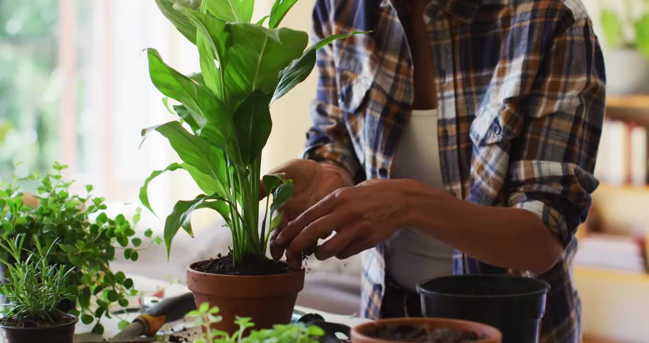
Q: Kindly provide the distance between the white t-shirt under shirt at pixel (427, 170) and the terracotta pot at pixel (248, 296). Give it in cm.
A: It comes to 63.6 centimetres.
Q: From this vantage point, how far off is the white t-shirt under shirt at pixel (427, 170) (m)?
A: It's 1.873 metres away.
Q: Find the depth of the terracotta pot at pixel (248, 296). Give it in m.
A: The camera is 1.327 metres from the terracotta pot at pixel (248, 296).
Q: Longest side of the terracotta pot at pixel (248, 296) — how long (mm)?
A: It measures roughly 135 millimetres.
